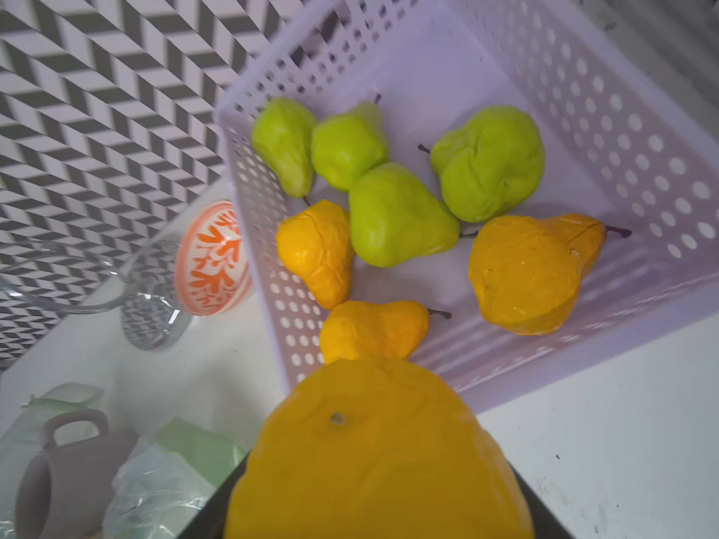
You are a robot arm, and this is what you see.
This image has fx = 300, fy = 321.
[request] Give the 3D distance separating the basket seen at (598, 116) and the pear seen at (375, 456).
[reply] Roughly 0.21 m
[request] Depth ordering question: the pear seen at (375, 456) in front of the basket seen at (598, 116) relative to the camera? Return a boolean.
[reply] True
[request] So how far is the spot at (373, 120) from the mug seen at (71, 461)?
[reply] Roughly 0.45 m
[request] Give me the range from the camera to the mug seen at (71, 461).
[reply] Roughly 0.30 m
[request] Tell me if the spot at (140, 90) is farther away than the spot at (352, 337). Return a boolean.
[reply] True
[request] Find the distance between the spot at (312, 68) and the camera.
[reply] Roughly 0.30 m
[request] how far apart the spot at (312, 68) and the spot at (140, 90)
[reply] Roughly 0.19 m
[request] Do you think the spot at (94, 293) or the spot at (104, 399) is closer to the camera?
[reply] The spot at (104, 399)
